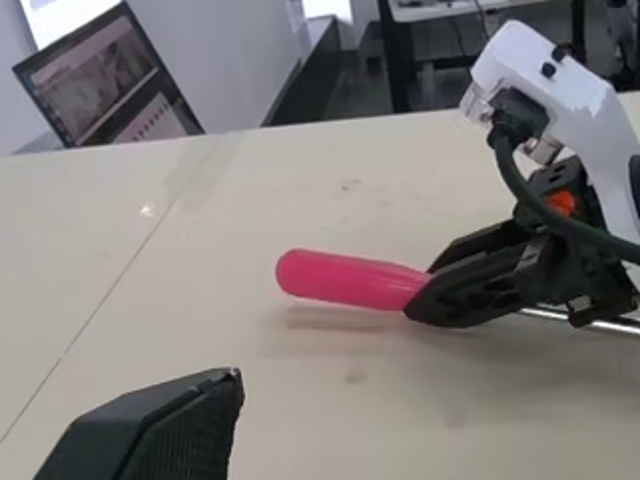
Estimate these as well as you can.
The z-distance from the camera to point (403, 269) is 37.0 cm.
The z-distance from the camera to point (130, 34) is 120.5 cm.
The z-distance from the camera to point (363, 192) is 52.0 cm.
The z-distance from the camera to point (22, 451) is 34.7 cm.
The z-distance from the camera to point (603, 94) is 26.9 cm.
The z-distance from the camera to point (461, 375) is 31.3 cm.
